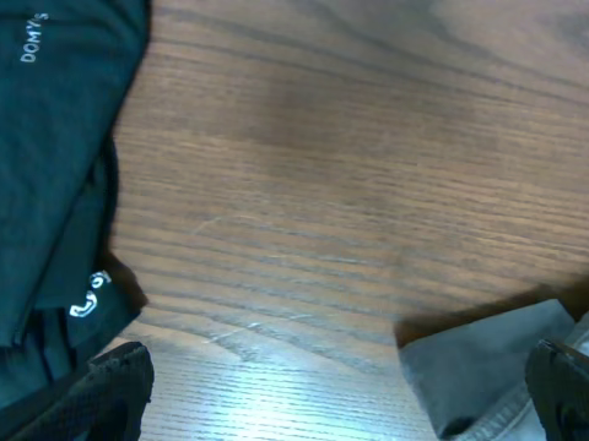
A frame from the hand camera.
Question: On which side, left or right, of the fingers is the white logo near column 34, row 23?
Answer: Left.

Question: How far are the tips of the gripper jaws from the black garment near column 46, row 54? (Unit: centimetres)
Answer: 26.3 centimeters.

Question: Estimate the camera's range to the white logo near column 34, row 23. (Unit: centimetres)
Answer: 23.8 centimeters.

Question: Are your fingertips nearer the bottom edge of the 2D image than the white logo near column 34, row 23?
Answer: Yes.

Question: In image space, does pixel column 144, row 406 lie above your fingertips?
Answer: No.

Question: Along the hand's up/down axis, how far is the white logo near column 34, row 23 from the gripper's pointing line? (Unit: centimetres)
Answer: Up 7.4 centimeters.

